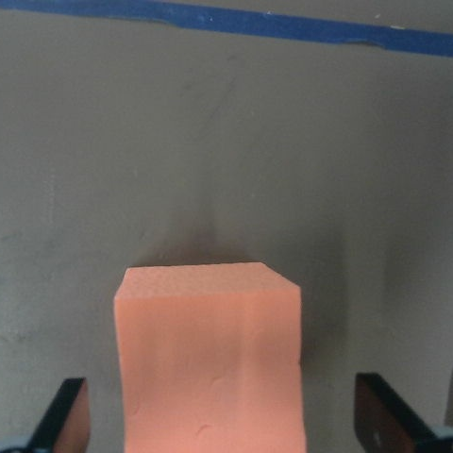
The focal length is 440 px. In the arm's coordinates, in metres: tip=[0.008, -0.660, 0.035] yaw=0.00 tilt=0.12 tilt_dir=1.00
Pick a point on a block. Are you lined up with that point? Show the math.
Block: at (208, 348)
Where the gripper would land: (218, 385)
Gap right in the image ≈ -0.006 m
Gap up in the image ≈ 0.021 m
Image right, in the arm's axes = (cos(yaw), sin(yaw)) = (cos(0.00), sin(0.00)) = (1.000, 0.000)
Image up, in the arm's axes = (-sin(yaw), cos(yaw)) = (0.000, 1.000)
Move = gap right · image right + gap up · image up = -0.006 · (1.000, 0.000) + 0.021 · (0.000, 1.000) = (-0.006, 0.021) m
Goal = tip + move = (0.008, -0.660) + (-0.006, 0.021) = (0.002, -0.639) m
Length of the move = √((-0.006)² + 0.021²) = 0.022 m
Lined up (within 0.02 m)? 0.022 ≥ 0.02, so no
